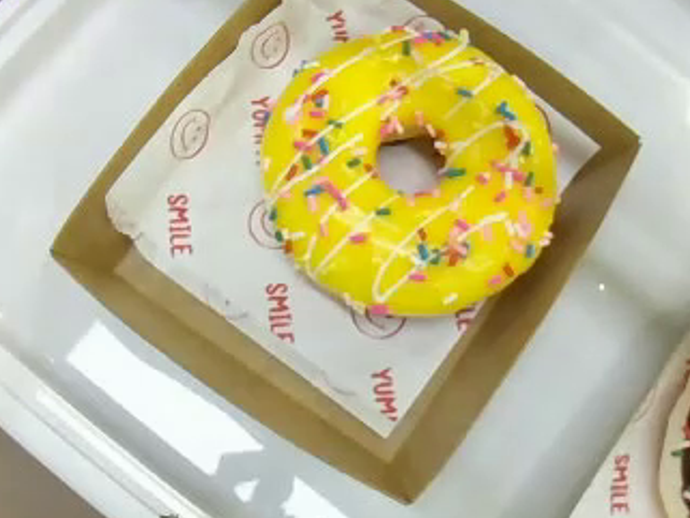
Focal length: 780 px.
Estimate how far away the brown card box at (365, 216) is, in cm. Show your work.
Real span ≈ 13.6 cm
Edges: (170, 84), (535, 331)
Span in the image = √((535 − 170)² + (331 − 84)²) = 441 px
Depth = focal length × real span ÷ span in the image = 780 × 13.6 ÷ 441 = 24.1 cm
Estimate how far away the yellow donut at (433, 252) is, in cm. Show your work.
Real span ≈ 9.0 cm
Edges: (263, 171), (553, 171)
Span in the image = 553 − 263 = 290 px
Depth = focal length × real span ÷ span in the image = 780 × 9.0 ÷ 290 = 24.2 cm
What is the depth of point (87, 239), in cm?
22.3
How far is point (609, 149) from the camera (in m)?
0.25
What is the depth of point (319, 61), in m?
0.24
